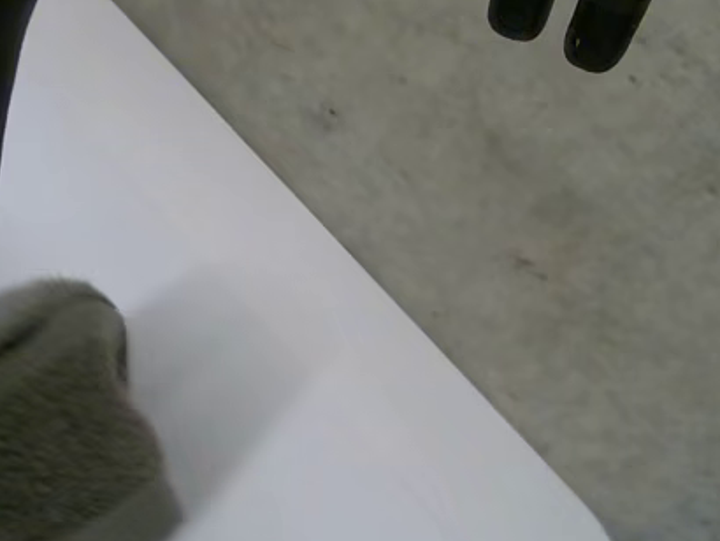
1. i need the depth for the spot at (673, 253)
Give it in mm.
536 mm.
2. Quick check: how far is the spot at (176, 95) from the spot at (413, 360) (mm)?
299 mm.
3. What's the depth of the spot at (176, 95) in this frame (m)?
0.58 m.
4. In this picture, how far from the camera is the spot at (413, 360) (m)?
0.57 m.
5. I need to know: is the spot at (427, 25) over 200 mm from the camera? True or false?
True.
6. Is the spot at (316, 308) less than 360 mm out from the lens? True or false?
False.
